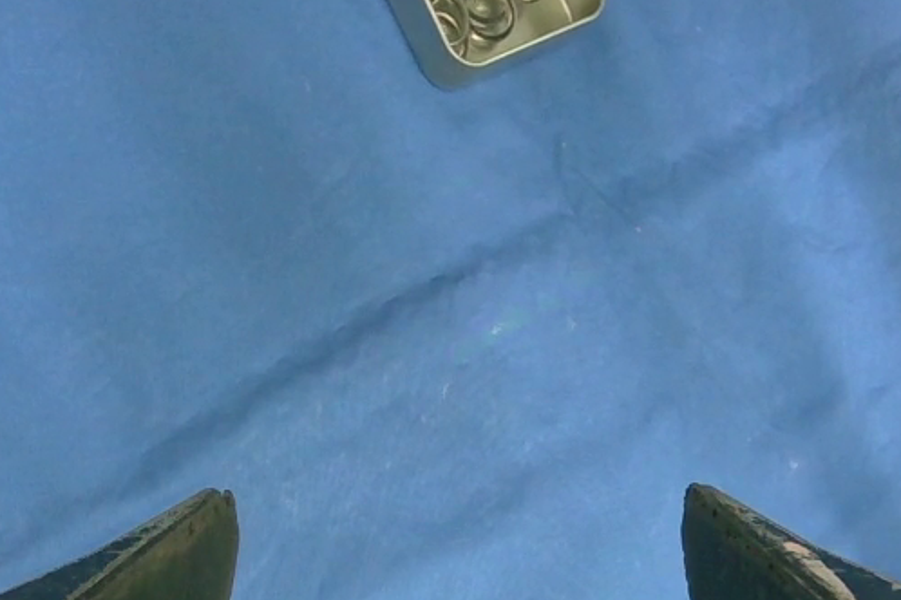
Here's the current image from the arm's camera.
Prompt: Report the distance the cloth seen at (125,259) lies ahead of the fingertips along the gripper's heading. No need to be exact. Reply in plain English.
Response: The axial distance from the jaws to the cloth is 15cm.

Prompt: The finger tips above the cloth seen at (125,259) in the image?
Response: No.

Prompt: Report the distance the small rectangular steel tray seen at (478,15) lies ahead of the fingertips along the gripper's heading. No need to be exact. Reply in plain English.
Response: The axial distance from the jaws to the small rectangular steel tray is 28cm.

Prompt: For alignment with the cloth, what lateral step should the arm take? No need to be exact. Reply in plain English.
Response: The side offset from the fingertips to the cloth works out to 12cm left.

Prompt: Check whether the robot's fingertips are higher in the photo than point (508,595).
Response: Yes.

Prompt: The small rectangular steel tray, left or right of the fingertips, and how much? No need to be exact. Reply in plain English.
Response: The horizontal offset in the image from the tool tip to the small rectangular steel tray is 1cm right.

